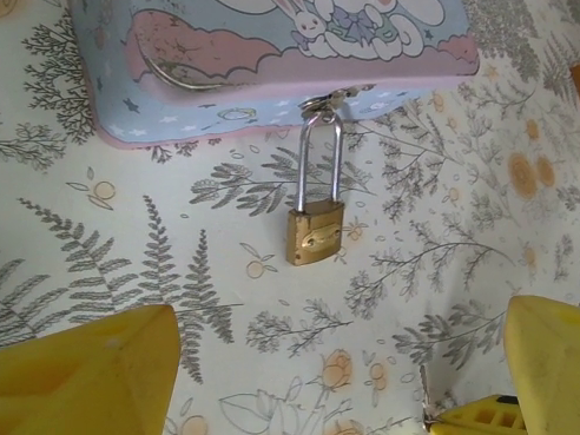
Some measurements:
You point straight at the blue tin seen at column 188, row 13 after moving 4.7 cm to the left and 5.0 cm up.
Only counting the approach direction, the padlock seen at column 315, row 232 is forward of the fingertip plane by 10.8 cm.
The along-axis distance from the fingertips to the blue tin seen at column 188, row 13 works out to 7.6 cm.
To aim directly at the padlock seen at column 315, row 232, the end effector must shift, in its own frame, down.
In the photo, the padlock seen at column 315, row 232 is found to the left of the gripper.
